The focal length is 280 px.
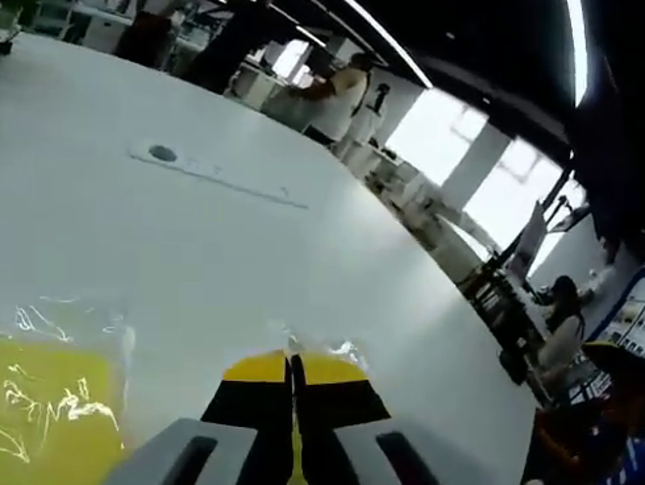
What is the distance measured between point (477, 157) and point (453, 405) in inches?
200.08

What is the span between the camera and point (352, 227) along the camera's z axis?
0.536 metres

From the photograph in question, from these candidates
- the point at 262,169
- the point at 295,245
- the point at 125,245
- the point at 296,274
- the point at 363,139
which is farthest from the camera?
the point at 363,139

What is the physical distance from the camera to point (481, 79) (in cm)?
331.2

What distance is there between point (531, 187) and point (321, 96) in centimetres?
387.1

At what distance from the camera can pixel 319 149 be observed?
3.346 feet

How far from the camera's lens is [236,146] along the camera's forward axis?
0.494 metres

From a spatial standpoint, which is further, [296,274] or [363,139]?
[363,139]

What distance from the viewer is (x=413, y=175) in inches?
178.26

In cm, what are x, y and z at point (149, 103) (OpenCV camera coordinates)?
(-32.8, -26.4, 40.9)

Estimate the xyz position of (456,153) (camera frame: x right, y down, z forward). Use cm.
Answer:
(251.0, -157.5, 454.3)

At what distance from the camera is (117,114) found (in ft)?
1.005

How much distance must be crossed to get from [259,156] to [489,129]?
517.3 centimetres

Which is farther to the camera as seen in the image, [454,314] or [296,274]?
[454,314]

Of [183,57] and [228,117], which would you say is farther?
[183,57]

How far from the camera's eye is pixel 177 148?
345 millimetres

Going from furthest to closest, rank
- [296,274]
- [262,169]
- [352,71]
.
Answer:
[352,71] → [262,169] → [296,274]

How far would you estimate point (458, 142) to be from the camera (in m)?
4.516

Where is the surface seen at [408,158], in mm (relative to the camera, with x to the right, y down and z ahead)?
(1726, -1606, 5130)

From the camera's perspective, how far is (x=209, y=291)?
20.5cm

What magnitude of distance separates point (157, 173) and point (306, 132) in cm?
200.8

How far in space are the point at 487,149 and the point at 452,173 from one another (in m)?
0.837

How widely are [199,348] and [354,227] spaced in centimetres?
42.1
